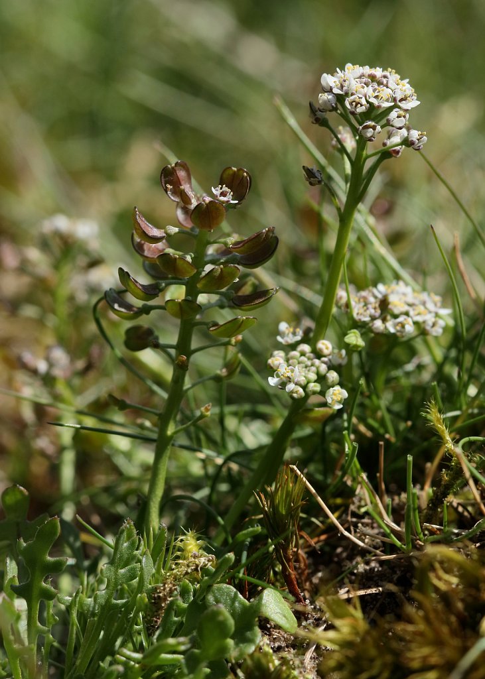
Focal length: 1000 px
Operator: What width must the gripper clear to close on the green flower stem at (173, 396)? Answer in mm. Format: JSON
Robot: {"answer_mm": 1}
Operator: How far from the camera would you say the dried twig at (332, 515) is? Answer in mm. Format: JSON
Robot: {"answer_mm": 79}
